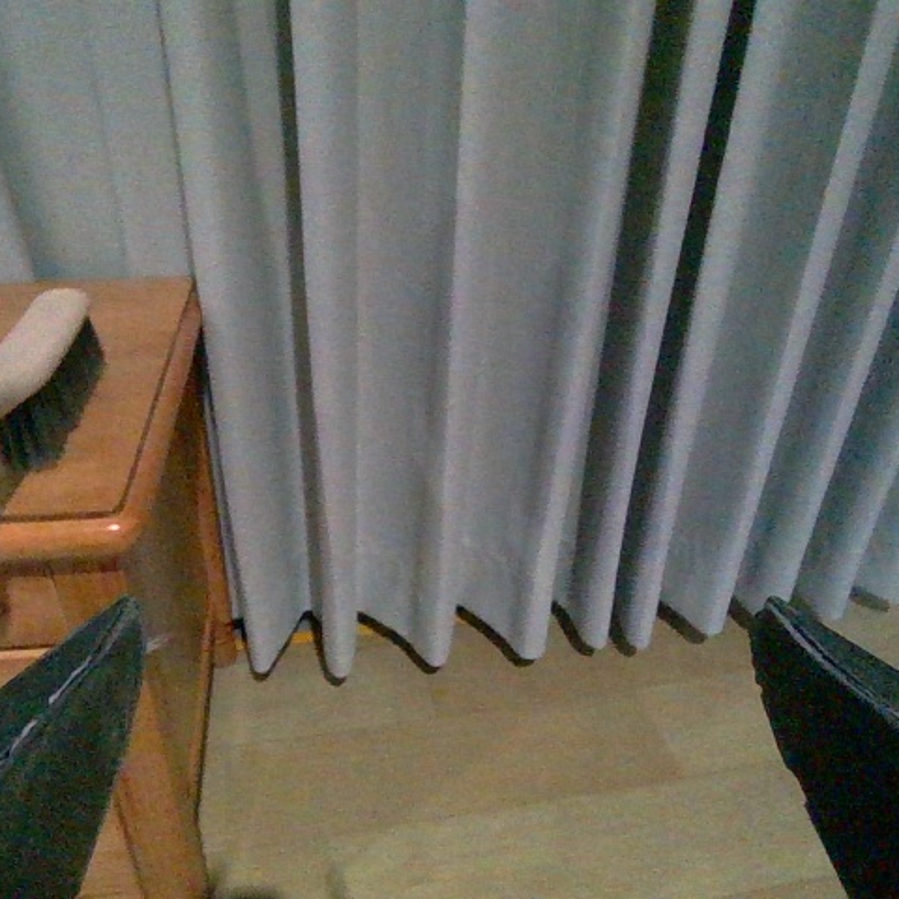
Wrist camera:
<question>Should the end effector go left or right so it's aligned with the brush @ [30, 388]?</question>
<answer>left</answer>
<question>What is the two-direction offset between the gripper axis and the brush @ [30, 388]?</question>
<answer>19.6 centimetres left, 9.6 centimetres down</answer>
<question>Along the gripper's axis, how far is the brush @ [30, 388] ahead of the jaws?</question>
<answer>28.5 centimetres</answer>
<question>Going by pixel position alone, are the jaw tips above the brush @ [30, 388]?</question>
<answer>no</answer>
